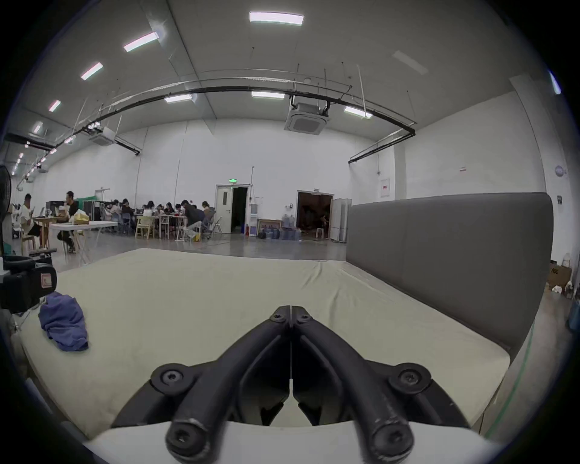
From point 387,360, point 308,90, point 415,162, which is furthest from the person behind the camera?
point 415,162

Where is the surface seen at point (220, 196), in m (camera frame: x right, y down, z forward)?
(-2.899, -1.493, 6.769)

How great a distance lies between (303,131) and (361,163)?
461.7 cm

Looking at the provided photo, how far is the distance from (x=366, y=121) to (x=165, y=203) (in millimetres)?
9413

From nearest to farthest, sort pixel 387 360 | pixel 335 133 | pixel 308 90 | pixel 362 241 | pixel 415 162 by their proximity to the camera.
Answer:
pixel 387 360
pixel 362 241
pixel 308 90
pixel 415 162
pixel 335 133

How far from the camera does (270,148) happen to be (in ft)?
22.354

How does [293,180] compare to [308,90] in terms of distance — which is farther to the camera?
[293,180]

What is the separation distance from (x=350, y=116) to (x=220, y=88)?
520.5cm

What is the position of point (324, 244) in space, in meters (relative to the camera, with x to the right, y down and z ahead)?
(1.244, 0.450, 6.056)

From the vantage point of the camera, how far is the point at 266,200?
7025 mm

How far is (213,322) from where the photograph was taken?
474mm

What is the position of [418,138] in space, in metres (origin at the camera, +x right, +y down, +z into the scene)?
(5.653, -4.109, 5.380)

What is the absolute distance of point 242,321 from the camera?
50.7 cm

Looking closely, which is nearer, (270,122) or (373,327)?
(373,327)

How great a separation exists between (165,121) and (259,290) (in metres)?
9.363

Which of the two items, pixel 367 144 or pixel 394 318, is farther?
pixel 367 144

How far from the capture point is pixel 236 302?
634 mm

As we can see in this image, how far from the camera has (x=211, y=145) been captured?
6364 mm

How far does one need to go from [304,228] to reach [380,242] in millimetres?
6820

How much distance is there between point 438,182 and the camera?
15.601 feet

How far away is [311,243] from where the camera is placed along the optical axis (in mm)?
6336

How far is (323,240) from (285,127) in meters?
4.646

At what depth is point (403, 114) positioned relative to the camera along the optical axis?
445.0 centimetres
